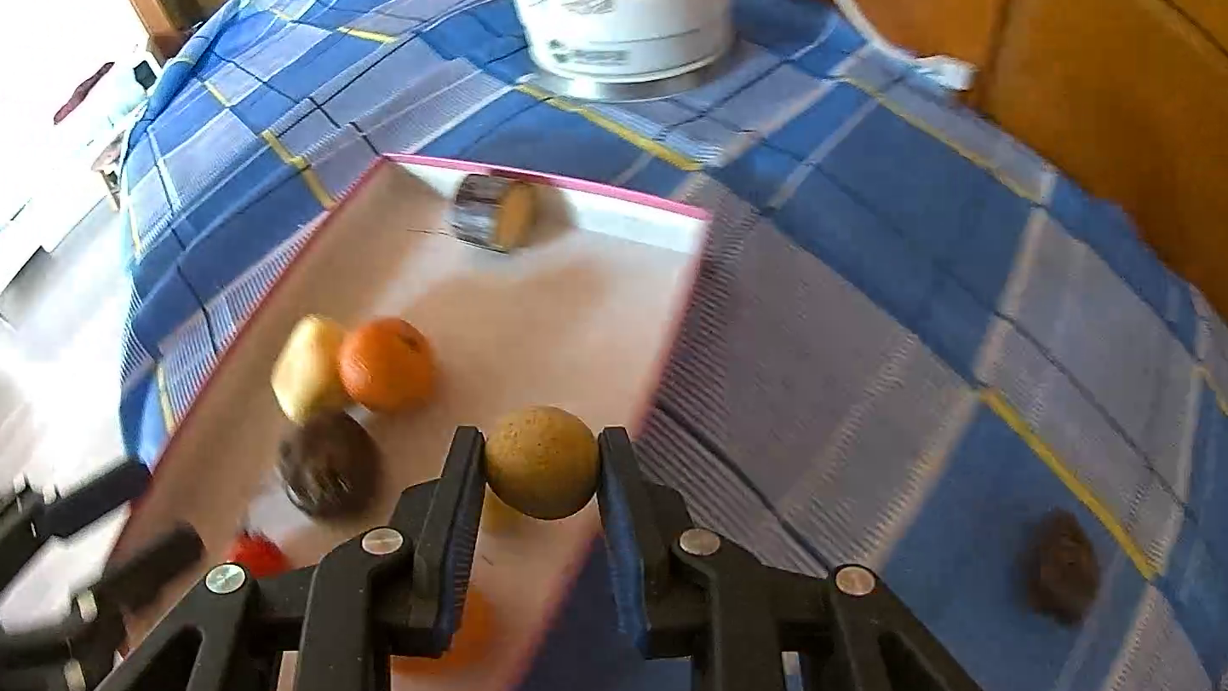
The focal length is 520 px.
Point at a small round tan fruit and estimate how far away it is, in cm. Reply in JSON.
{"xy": [542, 462], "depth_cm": 10.4}
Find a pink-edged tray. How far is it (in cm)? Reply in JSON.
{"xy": [579, 318], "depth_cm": 22.7}
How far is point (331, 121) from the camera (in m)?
0.378
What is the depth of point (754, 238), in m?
0.232
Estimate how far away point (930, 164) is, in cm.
24.1
